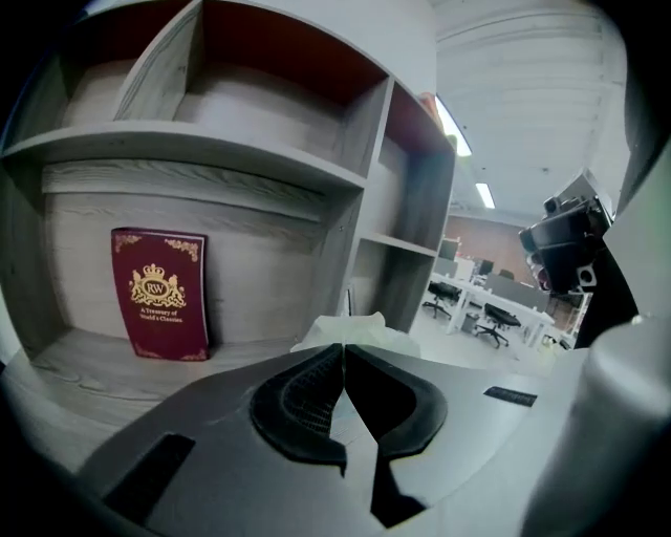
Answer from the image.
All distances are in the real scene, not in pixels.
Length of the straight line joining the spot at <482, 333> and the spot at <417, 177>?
The distance is about 302.0 cm.
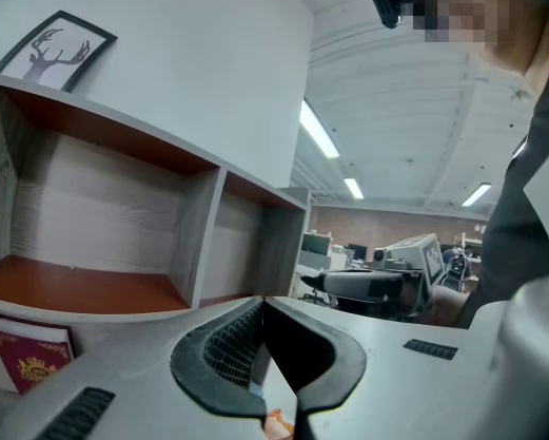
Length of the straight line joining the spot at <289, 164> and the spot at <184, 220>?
The distance is about 41.9 cm.
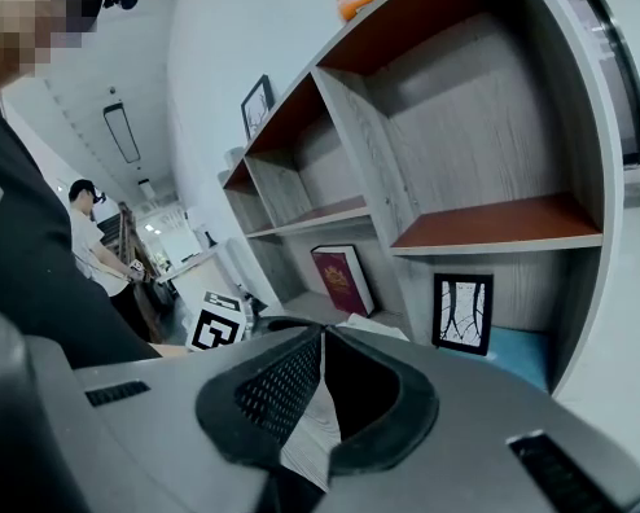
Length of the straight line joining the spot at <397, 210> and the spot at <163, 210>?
The distance is about 515.4 cm.
